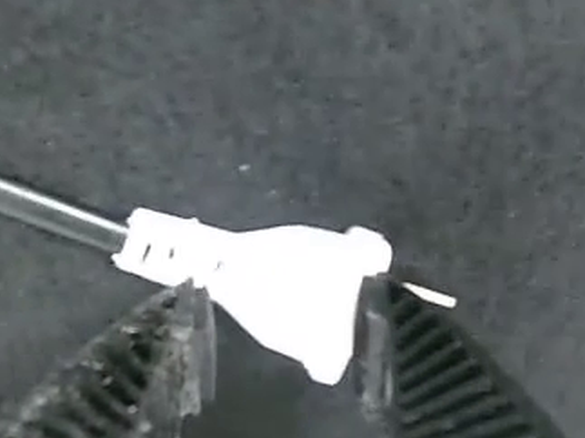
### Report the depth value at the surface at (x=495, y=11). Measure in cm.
roughly 12.6 cm

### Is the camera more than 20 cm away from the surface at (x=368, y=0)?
no

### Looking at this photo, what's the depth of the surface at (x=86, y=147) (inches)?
roughly 4.8 in

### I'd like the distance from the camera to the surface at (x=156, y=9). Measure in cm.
roughly 11.5 cm

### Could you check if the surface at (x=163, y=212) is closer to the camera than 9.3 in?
yes

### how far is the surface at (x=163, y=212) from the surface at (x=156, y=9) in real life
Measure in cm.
roughly 3.1 cm

